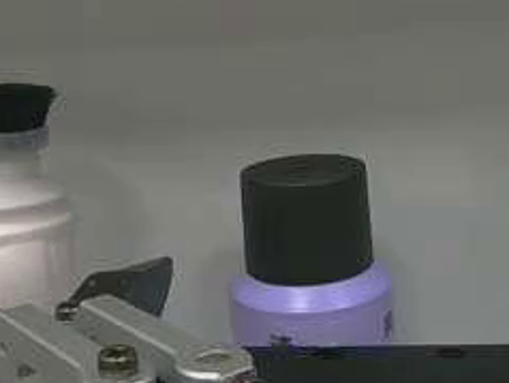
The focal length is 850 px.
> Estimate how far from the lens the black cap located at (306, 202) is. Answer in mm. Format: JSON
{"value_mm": 212}
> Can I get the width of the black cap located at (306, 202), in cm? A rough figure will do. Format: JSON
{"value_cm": 3}
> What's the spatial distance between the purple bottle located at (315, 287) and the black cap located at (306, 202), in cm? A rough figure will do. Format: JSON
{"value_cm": 2}
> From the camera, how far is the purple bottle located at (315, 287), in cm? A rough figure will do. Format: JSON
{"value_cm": 21}
